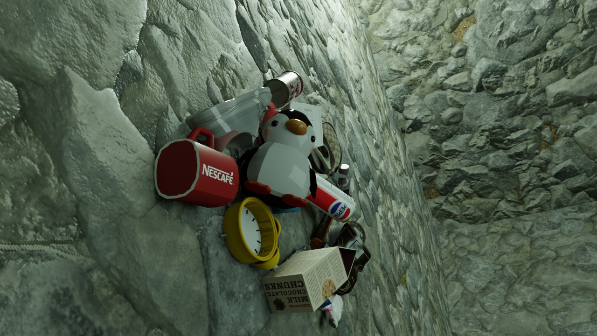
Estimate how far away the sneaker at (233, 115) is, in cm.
77.1
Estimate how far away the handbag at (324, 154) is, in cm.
123.0
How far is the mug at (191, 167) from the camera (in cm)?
62.8
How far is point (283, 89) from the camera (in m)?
1.010
